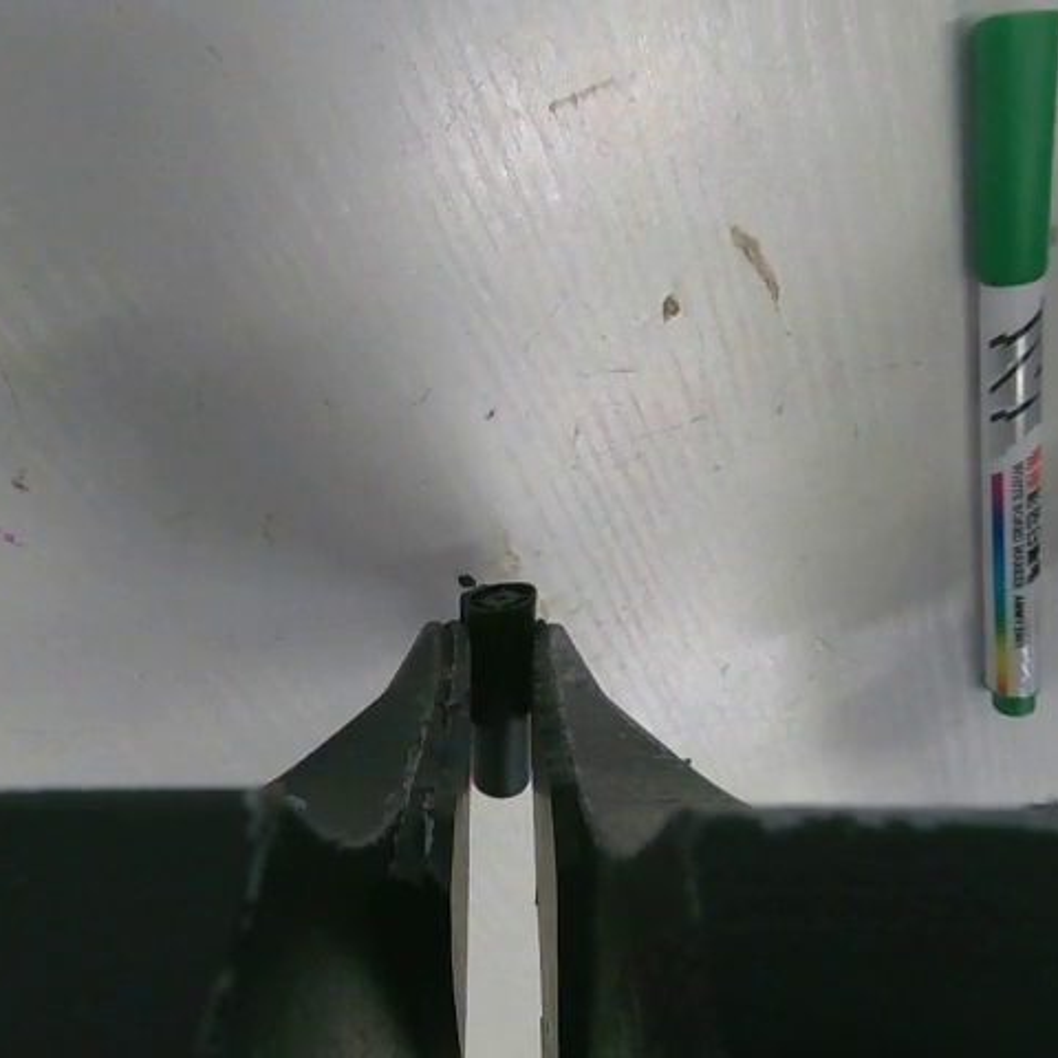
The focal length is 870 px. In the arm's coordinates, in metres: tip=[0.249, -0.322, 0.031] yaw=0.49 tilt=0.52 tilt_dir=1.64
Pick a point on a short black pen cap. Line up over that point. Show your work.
Short black pen cap: at (501, 657)
Spot straight below the gripper: (506, 642)
Error right in the picture ≈ -0.003 m
Error up in the picture ≈ 0.004 m
Picture right, in the arm's axes = (cos(yaw), sin(yaw)) = (cos(0.49), sin(0.49)) = (0.882, 0.471)
Picture up, in the arm's axes = (-sin(yaw), cos(yaw)) = (-0.471, 0.882)
Move = error right × picture right + error up × picture up = -0.003 × (0.882, 0.471) + 0.004 × (-0.471, 0.882) = (-0.005, 0.002) m
Goal = tip + move = (0.249, -0.322) + (-0.005, 0.002) = (0.244, -0.320) m
Length of the move = √((-0.005)² + 0.002²) = 0.005 m
Lined up already (within 0.02 m)? 0.005 < 0.02, so yes
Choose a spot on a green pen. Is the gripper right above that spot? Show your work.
Green pen: at (1010, 375)
Spot straight below the gripper: (506, 642)
Error right in the picture ≈ 0.094 m
Error up in the picture ≈ 0.042 m
Picture right, in the arm's axes = (cos(yaw), sin(yaw)) = (cos(0.49), sin(0.49)) = (0.882, 0.471)
Picture up, in the arm's axes = (-sin(yaw), cos(yaw)) = (-0.471, 0.882)
Move = error right × picture right + error up × picture up = 0.094 × (0.882, 0.471) + 0.042 × (-0.471, 0.882) = (0.063, 0.081) m
Goal = tip + move = (0.249, -0.322) + (0.063, 0.081) = (0.312, -0.241) m
Length of the move = √(0.063² + 0.081²) = 0.103 m
Lined up (within 0.02 m)? 0.103 ≥ 0.02, so no
